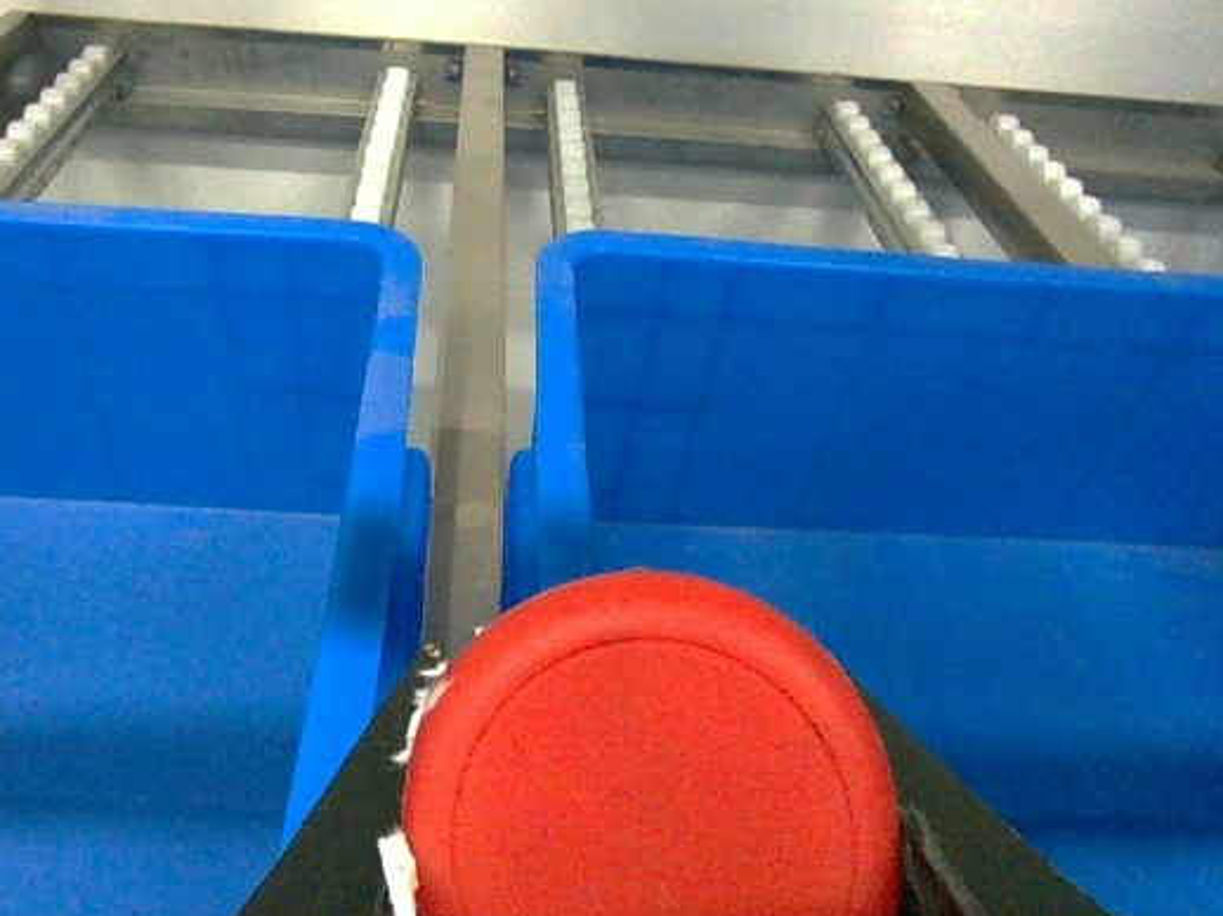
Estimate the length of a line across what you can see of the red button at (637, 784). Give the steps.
True span ≈ 3.6 cm
Edge pixels: (404, 784), (893, 784)
Span in pixels = 893 − 404 = 489 px
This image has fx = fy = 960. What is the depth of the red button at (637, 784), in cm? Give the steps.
Distance from the camera = focal length × true span ÷ span in pixels = 960 × 3.6 ÷ 489 = 7.1 cm
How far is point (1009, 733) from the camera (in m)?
0.425
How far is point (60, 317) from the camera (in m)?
0.387
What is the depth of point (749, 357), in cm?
41.0
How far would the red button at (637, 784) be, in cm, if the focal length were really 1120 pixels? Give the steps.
Distance from the camera = focal length × true span ÷ span in pixels = 1120 × 3.6 ÷ 489 = 8.2 cm
